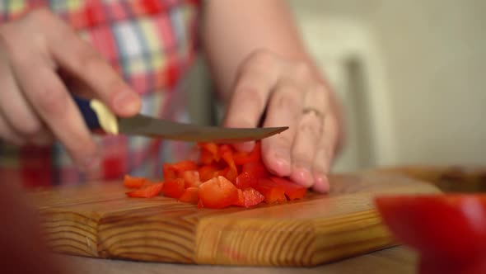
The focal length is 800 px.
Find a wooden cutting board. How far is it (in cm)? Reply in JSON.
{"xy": [222, 229], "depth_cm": 44.7}
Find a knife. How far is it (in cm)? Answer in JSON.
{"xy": [165, 127], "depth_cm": 60.3}
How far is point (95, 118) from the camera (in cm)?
64.4
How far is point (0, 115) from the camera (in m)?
0.68
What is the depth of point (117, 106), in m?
0.60
